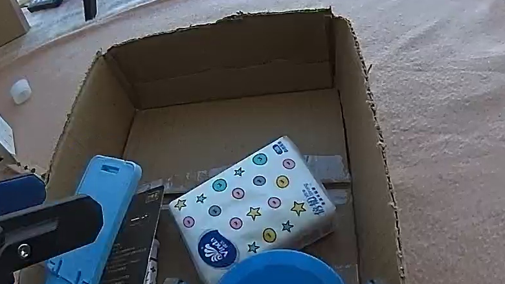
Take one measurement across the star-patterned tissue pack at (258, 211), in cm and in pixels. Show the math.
Actual size ≈ 7.5 cm
Edges: (189, 252), (317, 178)
Size in the image = √((317 - 189)² + (252 - 178)²) = 148 px
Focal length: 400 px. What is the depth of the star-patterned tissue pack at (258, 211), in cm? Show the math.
Depth = focal length · actual size / size in the image = 400 · 7.5 / 148 = 20.3 cm
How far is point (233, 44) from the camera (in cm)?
25.0
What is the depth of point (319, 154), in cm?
24.4
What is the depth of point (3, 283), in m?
0.092
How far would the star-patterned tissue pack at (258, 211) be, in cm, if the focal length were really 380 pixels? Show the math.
Depth = focal length · actual size / size in the image = 380 · 7.5 / 148 = 19.3 cm
